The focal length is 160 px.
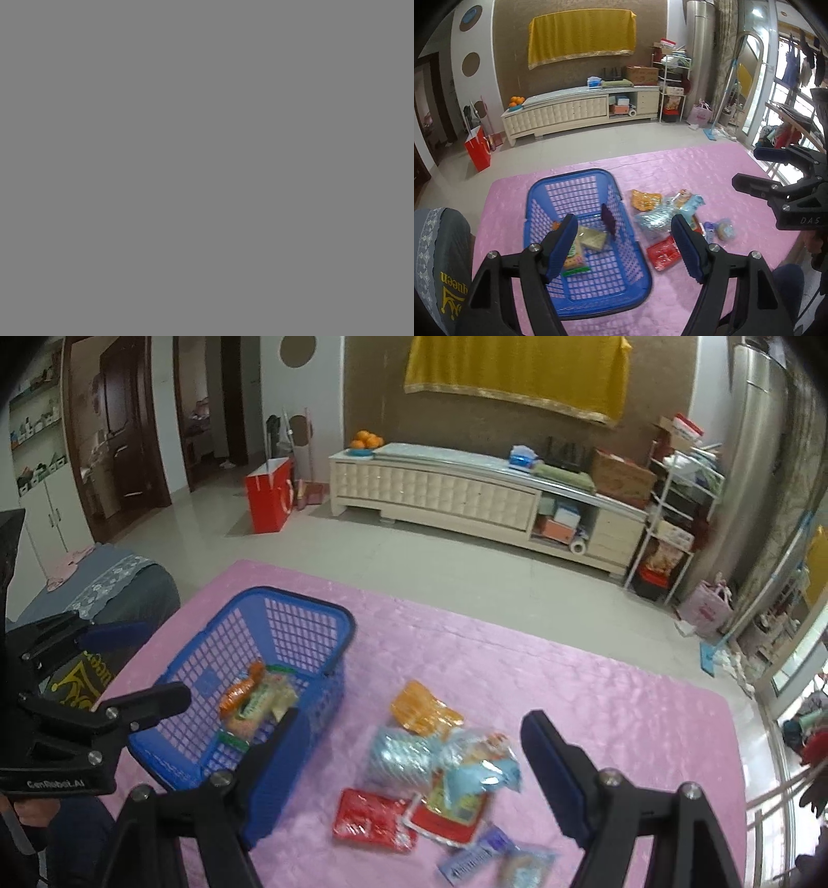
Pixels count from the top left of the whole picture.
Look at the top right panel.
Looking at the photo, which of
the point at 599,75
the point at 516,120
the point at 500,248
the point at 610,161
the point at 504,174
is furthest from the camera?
the point at 599,75

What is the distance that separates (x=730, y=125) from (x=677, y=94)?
42.35 inches

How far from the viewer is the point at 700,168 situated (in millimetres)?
536

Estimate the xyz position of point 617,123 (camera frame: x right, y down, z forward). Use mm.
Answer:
(-73, -555, 1707)

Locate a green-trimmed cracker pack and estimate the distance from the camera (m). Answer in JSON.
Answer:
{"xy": [574, 255], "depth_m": 0.282}

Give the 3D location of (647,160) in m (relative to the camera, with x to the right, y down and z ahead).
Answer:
(0.084, -0.047, 0.557)

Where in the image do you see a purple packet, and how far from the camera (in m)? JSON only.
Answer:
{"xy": [608, 220], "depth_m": 0.339}

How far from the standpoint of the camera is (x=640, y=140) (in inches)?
57.73

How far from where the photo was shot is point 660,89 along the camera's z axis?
5.051 feet

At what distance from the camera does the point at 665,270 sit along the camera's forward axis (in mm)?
284

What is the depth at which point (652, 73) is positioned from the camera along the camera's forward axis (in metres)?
1.450

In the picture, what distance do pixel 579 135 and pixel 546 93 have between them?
25.85 inches

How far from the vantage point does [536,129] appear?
141.6 centimetres

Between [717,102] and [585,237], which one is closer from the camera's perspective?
[585,237]

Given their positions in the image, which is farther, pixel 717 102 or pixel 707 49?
pixel 717 102

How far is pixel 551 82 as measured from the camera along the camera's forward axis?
1441 mm

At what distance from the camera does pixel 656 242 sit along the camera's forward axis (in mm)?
339

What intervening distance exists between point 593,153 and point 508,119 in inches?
39.15

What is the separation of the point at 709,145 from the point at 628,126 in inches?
44.99
